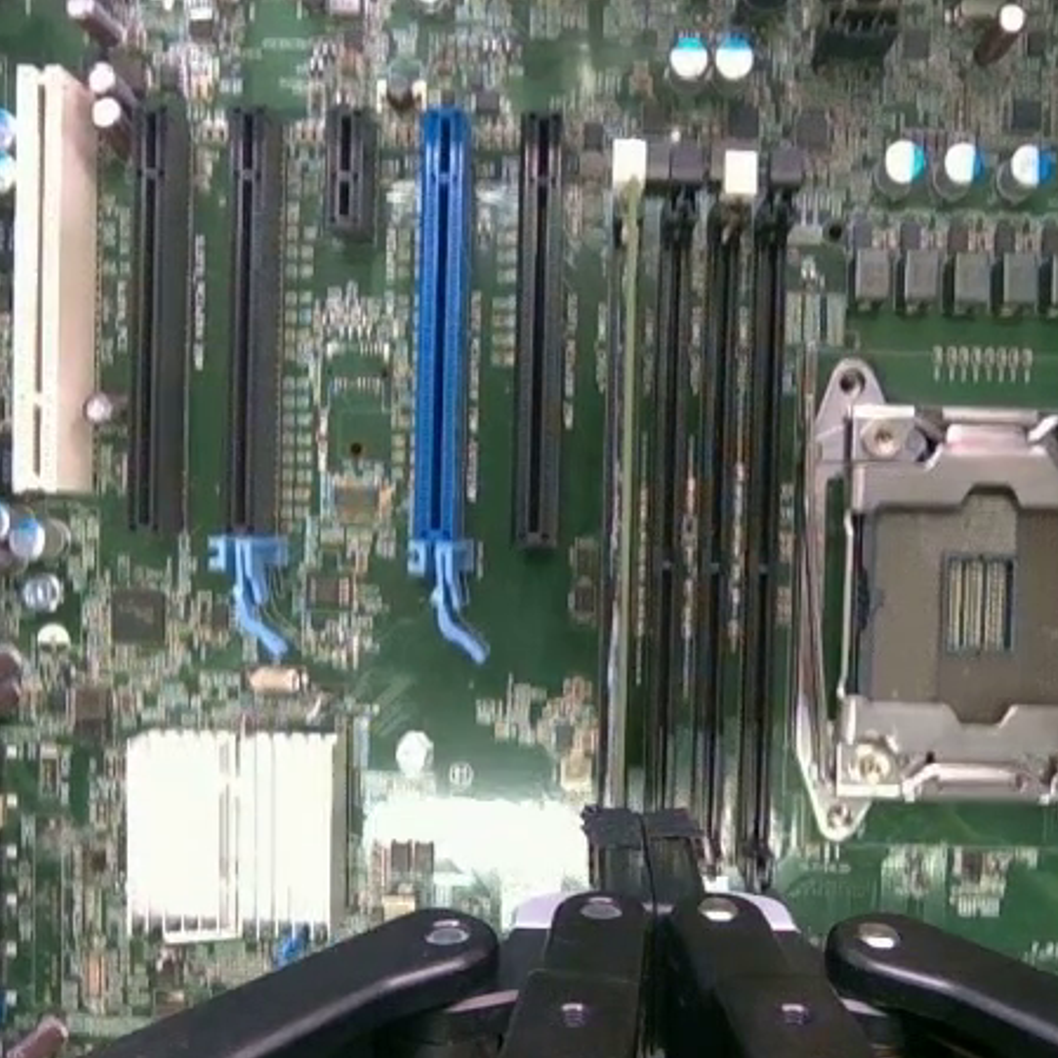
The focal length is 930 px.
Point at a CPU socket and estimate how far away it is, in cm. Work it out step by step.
Location: (983, 653)
Opposite edges: (986, 799), (989, 407)
Apparent size = √((989 - 986)² + (799 - 407)²) = 392 px
Physical size ≈ 8.4 cm
Distance = focal length × physical size / apparent size = 930 × 8.4 / 392 = 19.9 cm
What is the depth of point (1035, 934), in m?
0.204
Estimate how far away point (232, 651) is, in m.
0.203
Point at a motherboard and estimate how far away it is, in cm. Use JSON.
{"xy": [774, 406], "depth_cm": 19.9}
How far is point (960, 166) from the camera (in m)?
0.191
